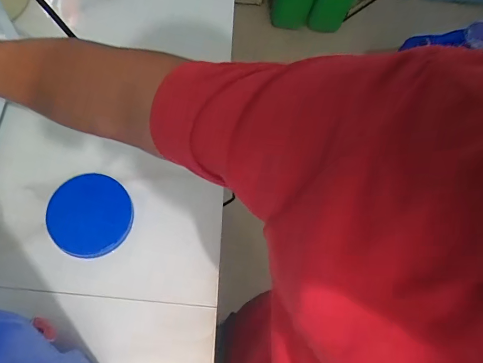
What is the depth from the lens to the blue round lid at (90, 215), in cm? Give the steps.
Edge pixels: (45, 215), (134, 215)
Real span across the line of sight: about 12.7 cm
Span in pixels = 134 - 45 = 89 px
Focal length: about 360 px
Depth = focal length * real span / span in pixels = 360 * 12.7 / 89 = 51.4 cm
